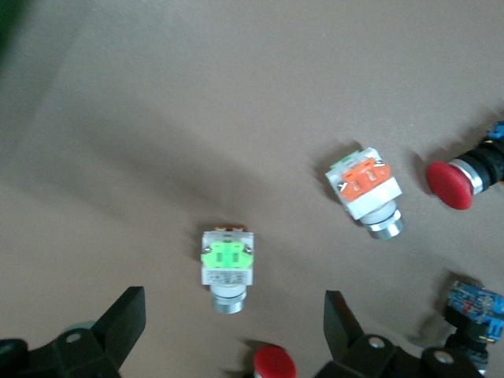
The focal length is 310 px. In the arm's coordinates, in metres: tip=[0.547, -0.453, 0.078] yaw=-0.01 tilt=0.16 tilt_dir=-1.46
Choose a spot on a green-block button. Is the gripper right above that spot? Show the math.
Green-block button: pixel (227, 264)
Spot straight below the gripper: (238, 262)
Gap right in the image ≈ -0.008 m
Gap up in the image ≈ -0.002 m
Image right, in the arm's axes = (cos(yaw), sin(yaw)) = (cos(-0.01), sin(-0.01)) = (1.000, -0.010)
Image up, in the arm's axes = (-sin(yaw), cos(yaw)) = (0.010, 1.000)
Move = gap right × image right + gap up × image up = -0.008 × (1.000, -0.010) + (-0.002) × (0.010, 1.000) = (-0.008, -0.002) m
Goal = tip + move = (0.547, -0.453) + (-0.008, -0.002) = (0.539, -0.455) m
Distance to move = √((-0.008)² + (-0.002)²) = 0.008 m
Lined up (within 0.02 m)? 0.008 < 0.02, so yes
